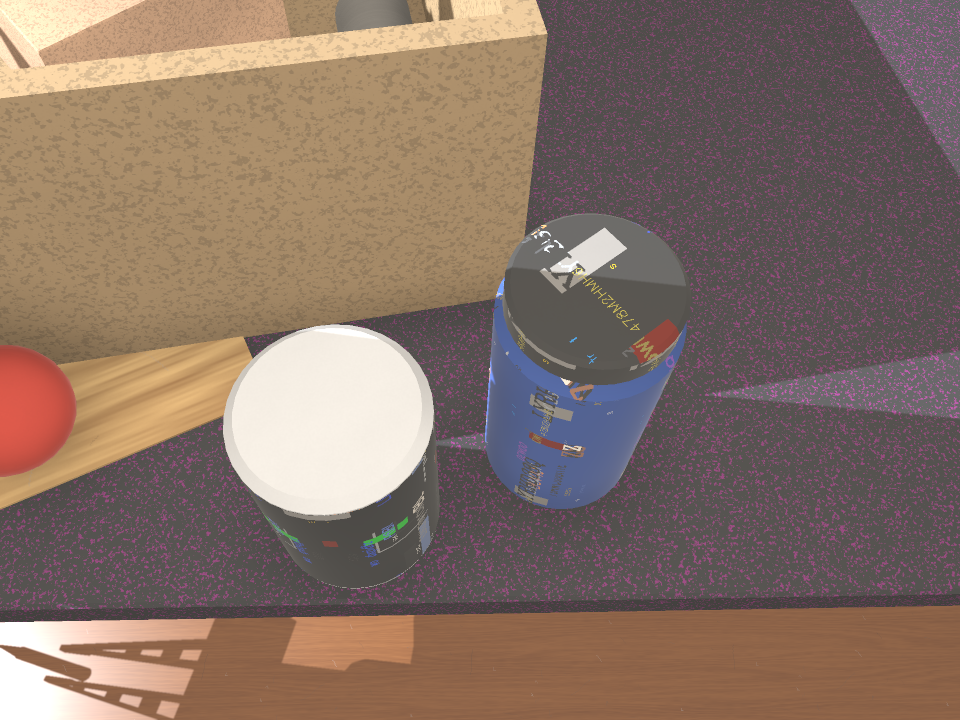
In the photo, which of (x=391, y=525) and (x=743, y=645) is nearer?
(x=391, y=525)

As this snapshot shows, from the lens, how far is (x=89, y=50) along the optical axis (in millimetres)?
396

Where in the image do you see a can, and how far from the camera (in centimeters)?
(338, 451), 28.0 centimeters

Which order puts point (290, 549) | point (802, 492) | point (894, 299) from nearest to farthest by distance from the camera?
point (290, 549) < point (802, 492) < point (894, 299)

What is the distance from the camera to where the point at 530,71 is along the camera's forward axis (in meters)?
0.309

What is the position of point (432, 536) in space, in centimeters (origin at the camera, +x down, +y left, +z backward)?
(8.0, 2.1, -37.3)

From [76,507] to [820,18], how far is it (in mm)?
543

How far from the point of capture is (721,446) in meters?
0.404

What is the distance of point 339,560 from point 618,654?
1.023m

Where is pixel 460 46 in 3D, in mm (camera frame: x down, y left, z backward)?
(-111, 7, -293)

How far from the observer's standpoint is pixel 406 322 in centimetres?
43.5

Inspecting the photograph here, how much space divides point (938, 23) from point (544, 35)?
15.95 inches

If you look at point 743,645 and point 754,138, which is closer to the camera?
point 754,138

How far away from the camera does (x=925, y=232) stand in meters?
0.472

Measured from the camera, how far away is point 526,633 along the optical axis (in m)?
1.253

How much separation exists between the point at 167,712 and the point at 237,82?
3.758ft

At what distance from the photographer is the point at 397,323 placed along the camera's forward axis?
43.4 centimetres

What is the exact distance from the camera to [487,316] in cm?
43.7
